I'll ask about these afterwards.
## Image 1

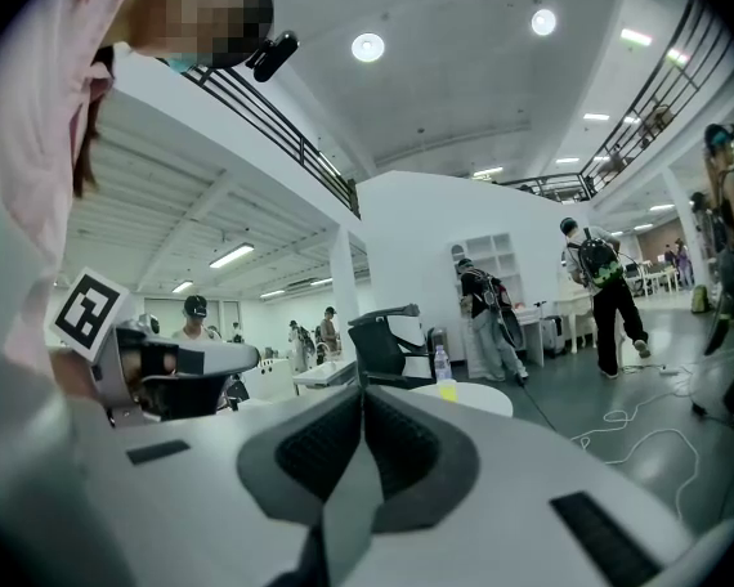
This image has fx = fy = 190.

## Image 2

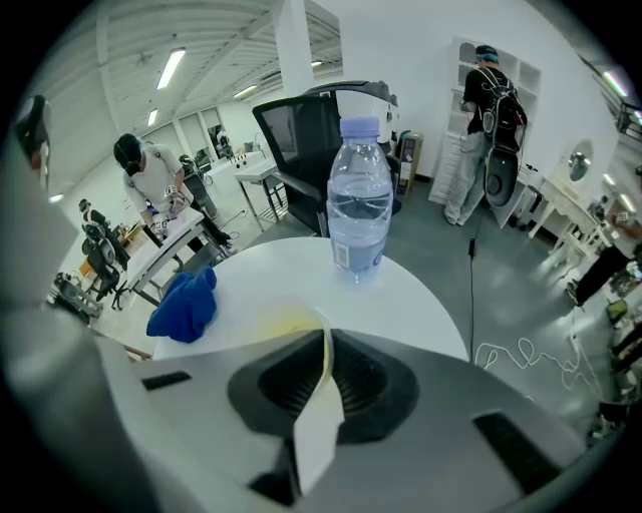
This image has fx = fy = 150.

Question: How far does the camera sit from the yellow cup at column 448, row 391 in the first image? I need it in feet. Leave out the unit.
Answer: 2.1

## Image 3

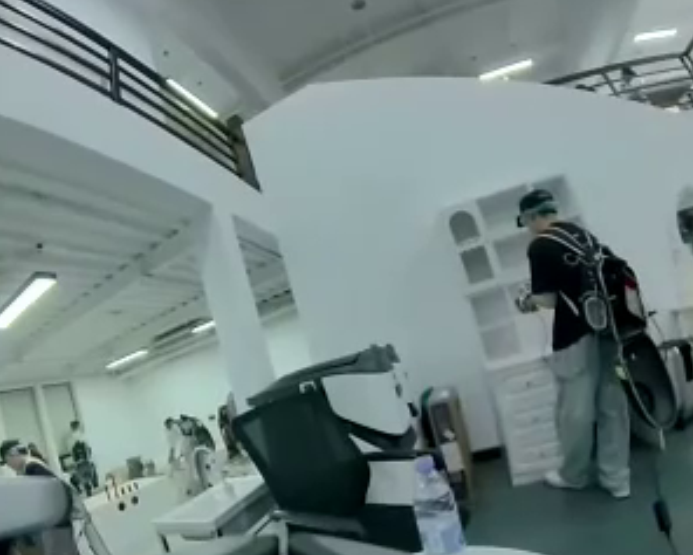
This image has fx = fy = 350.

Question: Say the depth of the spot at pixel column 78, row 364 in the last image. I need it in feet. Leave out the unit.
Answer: 16.0

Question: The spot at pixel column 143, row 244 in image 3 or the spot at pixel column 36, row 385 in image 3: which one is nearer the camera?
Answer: spot at pixel column 143, row 244 in image 3

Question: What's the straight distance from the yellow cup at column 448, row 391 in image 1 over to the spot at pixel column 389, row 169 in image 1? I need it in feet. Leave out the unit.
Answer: 24.1

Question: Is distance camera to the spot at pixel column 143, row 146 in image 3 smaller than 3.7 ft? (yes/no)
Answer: no

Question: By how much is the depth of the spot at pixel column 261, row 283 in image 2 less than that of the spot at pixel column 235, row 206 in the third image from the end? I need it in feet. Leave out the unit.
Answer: 5.8

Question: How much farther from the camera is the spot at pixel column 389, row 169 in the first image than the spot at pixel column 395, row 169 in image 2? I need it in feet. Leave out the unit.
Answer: 18.0

